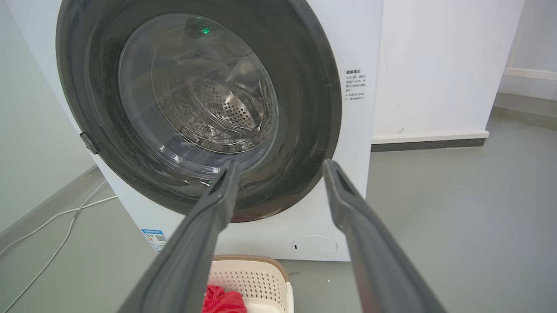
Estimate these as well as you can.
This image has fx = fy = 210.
[request] What is the distance between the surface at 71,134 and the surface at 258,182, measured point to point?
A. 121.1cm
B. 195.0cm
[reply] A. 121.1cm
[request] nearer the camera? the surface at 105,107 or the surface at 85,153
A. the surface at 85,153
B. the surface at 105,107
[reply] B. the surface at 105,107
[request] Which one is closer up, the surface at 450,161 or the surface at 258,182?
A. the surface at 258,182
B. the surface at 450,161
[reply] A. the surface at 258,182
[request] Please compare the surface at 234,302 and the surface at 71,134 and say which is nearer to the camera.
A. the surface at 71,134
B. the surface at 234,302
[reply] B. the surface at 234,302
[request] depth from camera for the surface at 73,43
A. 65.9cm
B. 33.1cm
[reply] B. 33.1cm
[request] In the actual world, the surface at 450,161 is how far from the surface at 234,302?
A. 62.1cm
B. 99.6cm
C. 256.1cm
D. 159.7cm
[reply] B. 99.6cm
